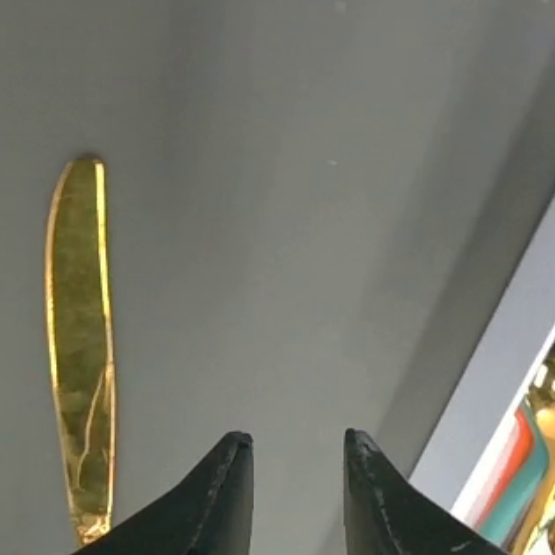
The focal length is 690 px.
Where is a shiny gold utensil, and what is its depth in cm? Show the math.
Position in the image: (80, 323)
Edge pixels: (50, 352), (111, 349)
Apparent span = √((111 − 50)² + (352 − 349)²) = 61 px
Actual span ≈ 1.9 cm
Depth = focal length × actual span ÷ apparent span = 690 × 1.9 ÷ 61 = 21.5 cm
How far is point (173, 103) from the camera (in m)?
0.183
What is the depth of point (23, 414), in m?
0.222
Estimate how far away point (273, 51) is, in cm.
17.8
